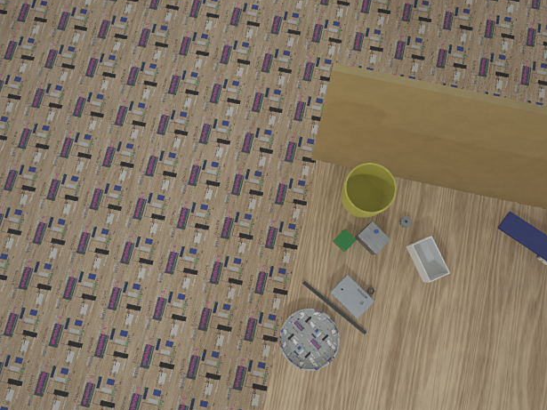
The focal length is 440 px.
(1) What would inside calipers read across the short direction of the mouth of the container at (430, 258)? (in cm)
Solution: 5
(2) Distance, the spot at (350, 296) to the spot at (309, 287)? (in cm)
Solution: 10
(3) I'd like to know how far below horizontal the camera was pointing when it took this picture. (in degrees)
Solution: 81
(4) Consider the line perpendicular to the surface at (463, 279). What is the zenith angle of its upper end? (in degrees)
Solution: 0
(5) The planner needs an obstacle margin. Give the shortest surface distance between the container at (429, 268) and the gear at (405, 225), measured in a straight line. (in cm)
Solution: 4
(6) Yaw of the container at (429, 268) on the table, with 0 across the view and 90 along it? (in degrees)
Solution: 67
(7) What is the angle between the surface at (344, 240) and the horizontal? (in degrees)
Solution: 1
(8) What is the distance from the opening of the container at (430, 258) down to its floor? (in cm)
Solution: 5
